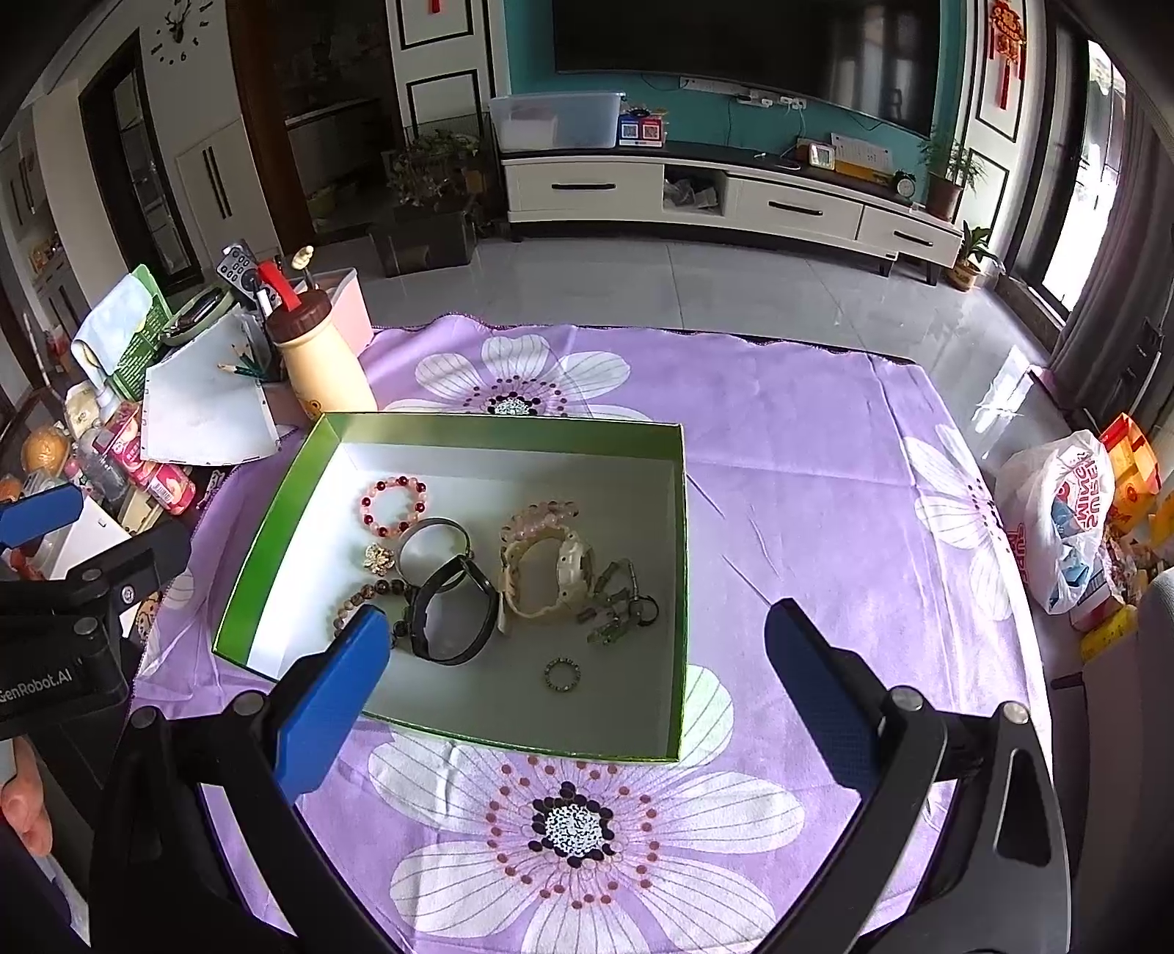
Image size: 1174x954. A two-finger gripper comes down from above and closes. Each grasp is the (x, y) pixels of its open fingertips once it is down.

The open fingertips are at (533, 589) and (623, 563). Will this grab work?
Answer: Yes

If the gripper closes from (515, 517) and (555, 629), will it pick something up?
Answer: Yes

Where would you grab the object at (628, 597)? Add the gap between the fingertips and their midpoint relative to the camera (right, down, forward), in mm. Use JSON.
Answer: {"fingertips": [[391, 652], [456, 623]], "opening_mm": 50, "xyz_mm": [-104, 107, 274]}

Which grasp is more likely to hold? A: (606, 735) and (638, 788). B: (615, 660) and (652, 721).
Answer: A

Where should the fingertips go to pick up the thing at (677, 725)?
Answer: [[567, 727], [604, 790]]

